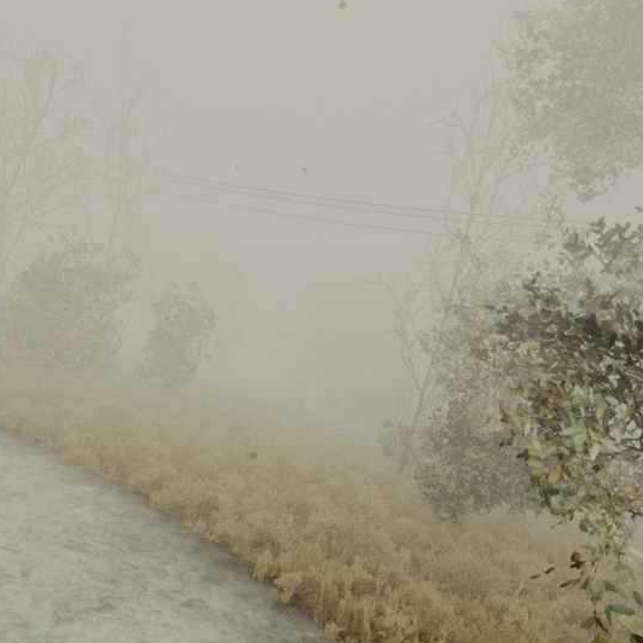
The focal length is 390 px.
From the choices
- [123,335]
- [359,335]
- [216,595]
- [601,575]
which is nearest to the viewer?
[216,595]

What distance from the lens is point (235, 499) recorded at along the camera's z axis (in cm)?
792

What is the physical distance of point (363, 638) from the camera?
4717mm

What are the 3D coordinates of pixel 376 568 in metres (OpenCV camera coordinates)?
(0.96, 4.24, 6.49)

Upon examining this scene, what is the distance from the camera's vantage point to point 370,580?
19.3ft

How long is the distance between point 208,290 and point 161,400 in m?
32.2

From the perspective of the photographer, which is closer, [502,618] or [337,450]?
[502,618]

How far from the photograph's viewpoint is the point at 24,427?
8675 mm

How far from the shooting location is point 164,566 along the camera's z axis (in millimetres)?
5456

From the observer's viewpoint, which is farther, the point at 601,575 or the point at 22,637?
the point at 601,575

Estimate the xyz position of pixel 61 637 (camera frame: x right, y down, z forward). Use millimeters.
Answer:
(-2645, 3232, 3967)

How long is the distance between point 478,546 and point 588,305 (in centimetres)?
630

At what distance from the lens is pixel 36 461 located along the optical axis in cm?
777

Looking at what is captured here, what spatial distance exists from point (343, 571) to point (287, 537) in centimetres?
126

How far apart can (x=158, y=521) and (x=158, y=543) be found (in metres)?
0.65

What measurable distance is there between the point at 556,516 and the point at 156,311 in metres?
16.7

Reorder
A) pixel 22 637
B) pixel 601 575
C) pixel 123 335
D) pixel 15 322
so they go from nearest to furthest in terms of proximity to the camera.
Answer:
pixel 22 637 → pixel 601 575 → pixel 15 322 → pixel 123 335

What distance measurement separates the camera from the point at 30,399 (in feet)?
32.9

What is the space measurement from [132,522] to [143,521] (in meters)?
0.17

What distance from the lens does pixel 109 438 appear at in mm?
8340

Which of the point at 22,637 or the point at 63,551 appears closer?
the point at 22,637

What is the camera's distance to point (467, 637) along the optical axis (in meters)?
4.41
